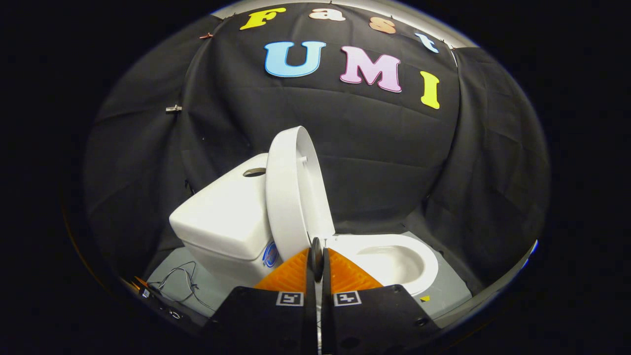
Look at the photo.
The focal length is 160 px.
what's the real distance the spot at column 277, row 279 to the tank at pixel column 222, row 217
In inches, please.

4.1 in

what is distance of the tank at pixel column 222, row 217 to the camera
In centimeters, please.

14.9 cm

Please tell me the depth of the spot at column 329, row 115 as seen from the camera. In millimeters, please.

727 mm

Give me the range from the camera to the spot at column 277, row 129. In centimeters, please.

73.5 cm

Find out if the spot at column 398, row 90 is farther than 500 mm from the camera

yep

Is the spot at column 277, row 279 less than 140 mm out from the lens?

yep

